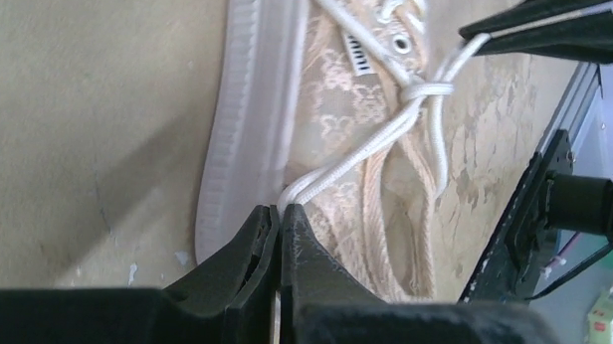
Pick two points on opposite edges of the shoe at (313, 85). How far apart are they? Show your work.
Actual size: about 9.2 cm
Opposite edges: (222, 72), (441, 104)
Size in the image = sqrt((441 - 222)^2 + (104 - 72)^2) = 221 px
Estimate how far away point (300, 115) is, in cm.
15.9
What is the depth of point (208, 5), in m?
0.183
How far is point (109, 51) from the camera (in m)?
0.155
